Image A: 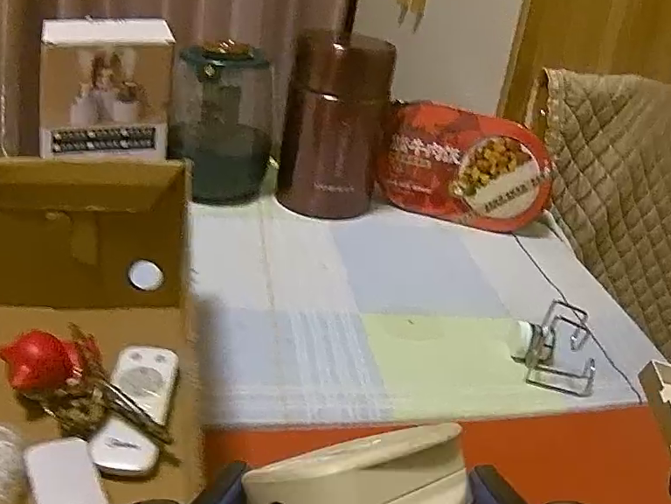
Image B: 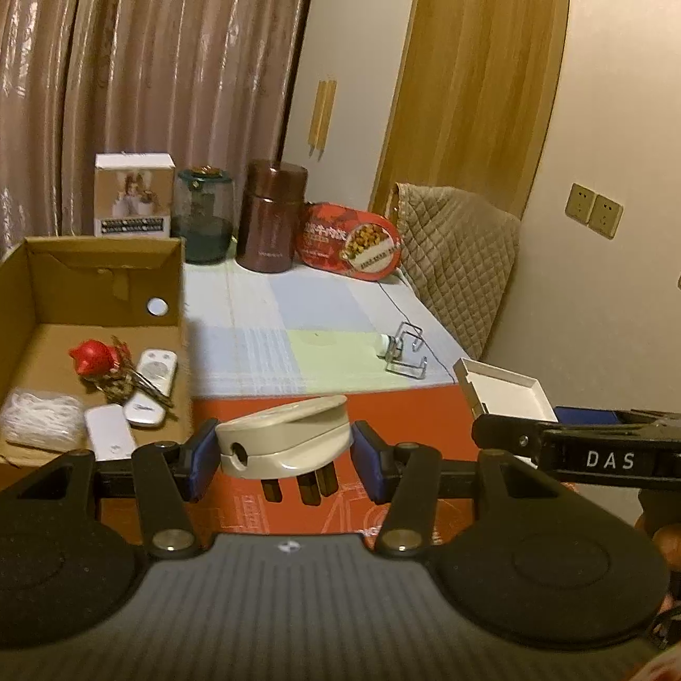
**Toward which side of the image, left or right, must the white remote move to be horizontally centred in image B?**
Right

